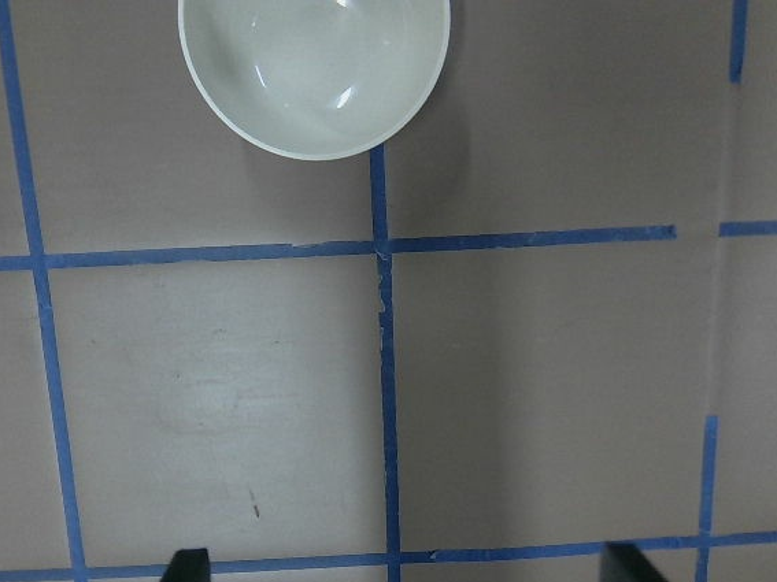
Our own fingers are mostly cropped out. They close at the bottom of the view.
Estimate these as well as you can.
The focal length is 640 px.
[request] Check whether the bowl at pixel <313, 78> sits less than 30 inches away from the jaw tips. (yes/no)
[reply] Yes.
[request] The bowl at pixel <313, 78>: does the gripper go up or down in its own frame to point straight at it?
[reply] Up.
